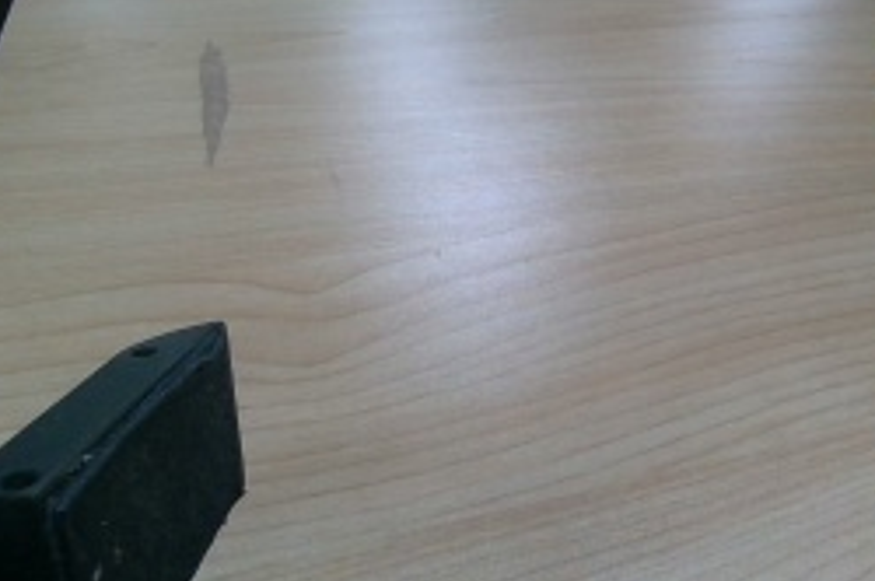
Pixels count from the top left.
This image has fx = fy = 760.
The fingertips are 4.1 cm off the table.
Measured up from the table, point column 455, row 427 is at 0.0 cm.
